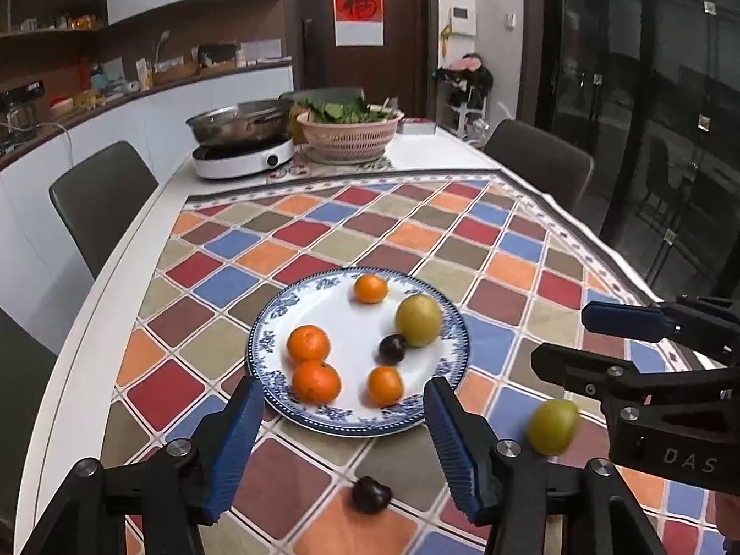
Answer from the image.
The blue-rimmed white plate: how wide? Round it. approx. 21 centimetres
